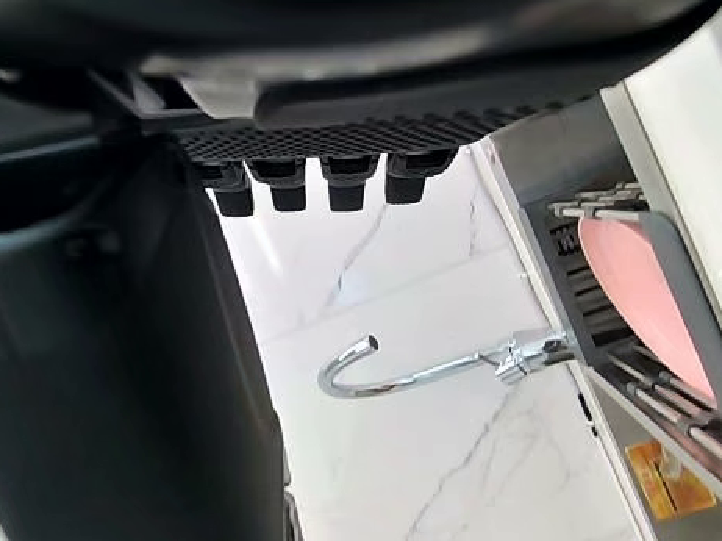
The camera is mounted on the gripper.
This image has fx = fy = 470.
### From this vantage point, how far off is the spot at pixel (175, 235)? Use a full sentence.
From where the picture was taken, the spot at pixel (175, 235) is about 2.1 in away.

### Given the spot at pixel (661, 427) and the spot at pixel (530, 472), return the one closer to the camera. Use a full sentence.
Between the spot at pixel (661, 427) and the spot at pixel (530, 472), the one that comes first in depth is the spot at pixel (661, 427).

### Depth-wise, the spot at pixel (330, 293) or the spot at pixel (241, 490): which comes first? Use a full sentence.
In the comparison between the spot at pixel (330, 293) and the spot at pixel (241, 490), the closer to the camera is the spot at pixel (241, 490).

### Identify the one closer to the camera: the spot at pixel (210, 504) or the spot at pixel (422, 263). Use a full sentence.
Looking at the spot at pixel (210, 504) and the spot at pixel (422, 263), the camera sits closer to the spot at pixel (210, 504).

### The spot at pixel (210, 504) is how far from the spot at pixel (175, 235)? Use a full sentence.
Taking depth into account, the spot at pixel (175, 235) and the spot at pixel (210, 504) are 1.3 in apart.

